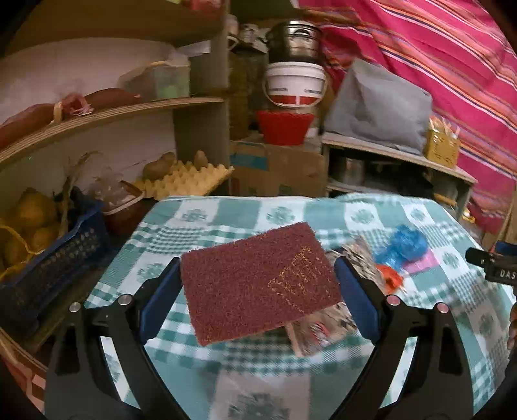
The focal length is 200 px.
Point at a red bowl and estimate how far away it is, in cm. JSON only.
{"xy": [284, 126], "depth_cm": 68.6}
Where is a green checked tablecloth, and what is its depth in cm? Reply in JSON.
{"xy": [226, 223], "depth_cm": 33.5}
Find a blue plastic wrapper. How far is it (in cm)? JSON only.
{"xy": [404, 247], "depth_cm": 20.3}
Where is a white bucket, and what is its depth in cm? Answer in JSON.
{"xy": [296, 84], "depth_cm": 76.4}
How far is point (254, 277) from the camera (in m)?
0.100
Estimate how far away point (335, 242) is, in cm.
28.8
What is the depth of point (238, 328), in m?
0.084
